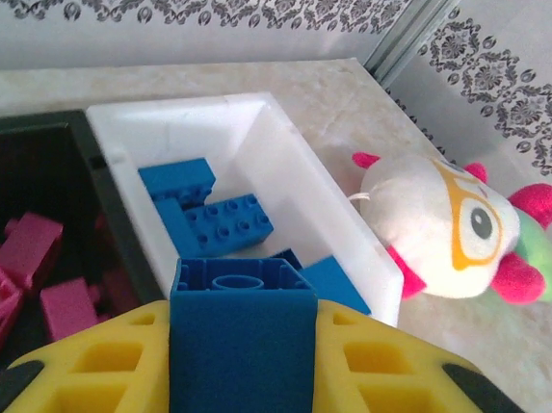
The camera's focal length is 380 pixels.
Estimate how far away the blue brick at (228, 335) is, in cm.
7.4
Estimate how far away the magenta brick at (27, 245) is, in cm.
19.0
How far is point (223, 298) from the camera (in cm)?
7.5
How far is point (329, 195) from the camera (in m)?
0.218
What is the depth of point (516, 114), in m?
0.442
